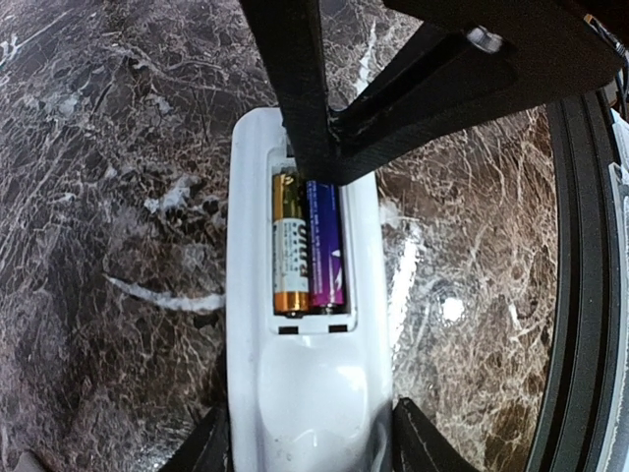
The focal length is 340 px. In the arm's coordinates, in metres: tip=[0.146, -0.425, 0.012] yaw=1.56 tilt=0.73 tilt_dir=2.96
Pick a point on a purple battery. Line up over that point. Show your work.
Purple battery: at (326, 284)
Spot straight below the gripper: (314, 416)
Gap right in the picture: about 0.003 m
Gap up in the picture: about 0.039 m
Picture right, in the arm's axes = (cos(yaw), sin(yaw)) = (cos(1.56), sin(1.56)) = (0.011, 1.000)
Picture up, in the arm's axes = (-sin(yaw), cos(yaw)) = (-1.000, 0.011)
Move = gap right * picture right + gap up * picture up = 0.003 * (0.011, 1.000) + 0.039 * (-1.000, 0.011) = (-0.039, 0.003) m
Goal = tip + move = (0.146, -0.425) + (-0.039, 0.003) = (0.107, -0.422) m
Length of the move = sqrt((-0.039)^2 + 0.003^2) = 0.039 m
Lined up before the move (within 0.02 m)? 0.039 >= 0.02, so no
